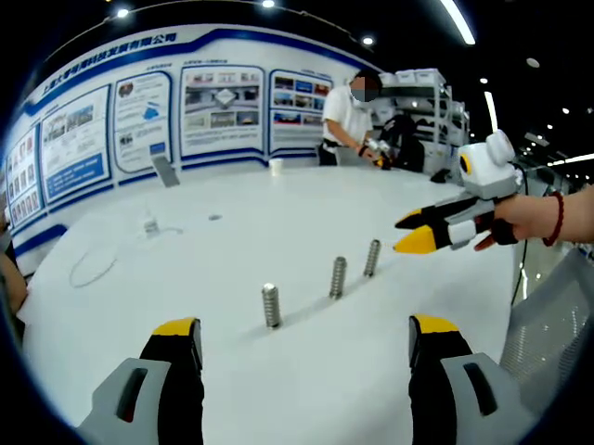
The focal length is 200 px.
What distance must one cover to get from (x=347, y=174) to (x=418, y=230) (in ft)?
3.114

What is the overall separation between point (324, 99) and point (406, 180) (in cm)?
196.0

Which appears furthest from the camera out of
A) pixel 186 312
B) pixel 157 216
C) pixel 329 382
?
pixel 157 216

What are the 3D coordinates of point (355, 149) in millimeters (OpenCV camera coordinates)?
(415, -601, 1406)

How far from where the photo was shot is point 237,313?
0.686 ft

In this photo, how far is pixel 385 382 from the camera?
0.127m

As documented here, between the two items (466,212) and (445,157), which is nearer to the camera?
(466,212)

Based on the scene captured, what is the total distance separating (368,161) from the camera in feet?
5.126

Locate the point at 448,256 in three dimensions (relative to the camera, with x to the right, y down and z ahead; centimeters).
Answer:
(29.8, 5.9, 31.4)

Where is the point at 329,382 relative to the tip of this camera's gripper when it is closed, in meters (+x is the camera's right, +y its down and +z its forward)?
(0.022, 0.081, 0.019)

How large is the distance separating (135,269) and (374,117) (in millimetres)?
2891

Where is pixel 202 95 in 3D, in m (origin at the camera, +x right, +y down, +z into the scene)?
(-1.028, -1.377, 1.518)

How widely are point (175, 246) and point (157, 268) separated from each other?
0.078 m

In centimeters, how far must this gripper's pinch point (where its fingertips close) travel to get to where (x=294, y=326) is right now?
9.7

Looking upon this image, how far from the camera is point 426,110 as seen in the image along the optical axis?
8.581 ft

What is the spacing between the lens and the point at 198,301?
0.718ft

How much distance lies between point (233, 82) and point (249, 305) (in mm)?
2292

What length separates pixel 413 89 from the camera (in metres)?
1.661

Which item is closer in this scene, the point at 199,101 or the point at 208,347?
the point at 208,347

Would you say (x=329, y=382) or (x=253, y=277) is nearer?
(x=329, y=382)

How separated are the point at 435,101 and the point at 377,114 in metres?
0.952

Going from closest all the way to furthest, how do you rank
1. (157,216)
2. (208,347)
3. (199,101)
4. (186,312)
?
1. (208,347)
2. (186,312)
3. (157,216)
4. (199,101)

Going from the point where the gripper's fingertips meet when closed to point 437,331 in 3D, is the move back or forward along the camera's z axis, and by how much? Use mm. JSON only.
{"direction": "back", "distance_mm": 41}

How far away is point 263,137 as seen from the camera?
2113mm

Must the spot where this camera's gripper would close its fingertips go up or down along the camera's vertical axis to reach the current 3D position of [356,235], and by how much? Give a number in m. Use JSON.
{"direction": "up", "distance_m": 0.040}

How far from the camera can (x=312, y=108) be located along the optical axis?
227.5 centimetres

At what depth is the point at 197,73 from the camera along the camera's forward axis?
1.363 meters
